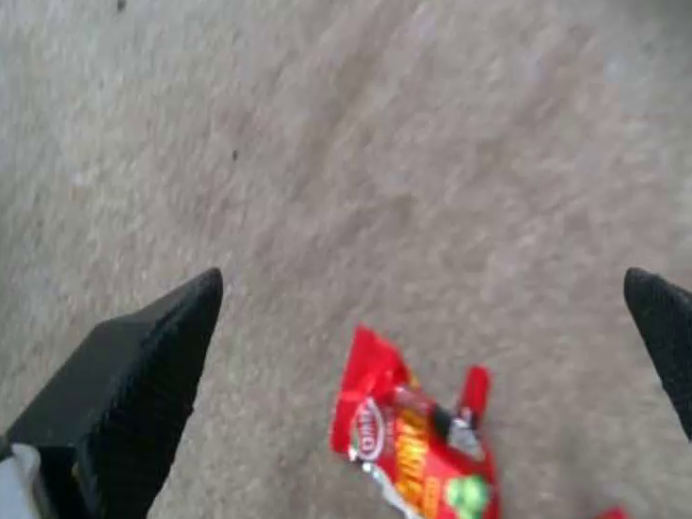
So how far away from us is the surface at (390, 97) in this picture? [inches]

10.4in

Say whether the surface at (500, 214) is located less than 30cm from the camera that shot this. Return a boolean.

true

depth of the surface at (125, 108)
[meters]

0.292m

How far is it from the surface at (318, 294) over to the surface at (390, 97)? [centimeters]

9.7cm

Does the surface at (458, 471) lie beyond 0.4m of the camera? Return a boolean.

false

